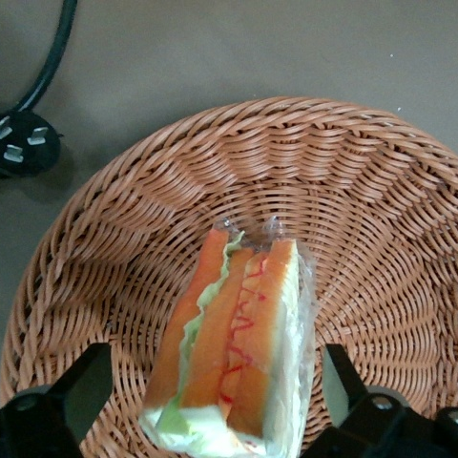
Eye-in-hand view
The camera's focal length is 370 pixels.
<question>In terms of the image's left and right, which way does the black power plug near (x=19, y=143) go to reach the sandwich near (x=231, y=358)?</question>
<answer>Right</answer>
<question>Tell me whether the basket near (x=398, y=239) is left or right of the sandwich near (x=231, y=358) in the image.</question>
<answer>Right</answer>
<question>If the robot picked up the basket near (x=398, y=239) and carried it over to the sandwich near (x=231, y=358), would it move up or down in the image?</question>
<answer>Down</answer>
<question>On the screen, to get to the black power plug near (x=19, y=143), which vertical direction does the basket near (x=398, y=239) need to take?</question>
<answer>Up</answer>
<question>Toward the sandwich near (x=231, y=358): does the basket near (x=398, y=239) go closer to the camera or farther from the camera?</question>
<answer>Closer</answer>
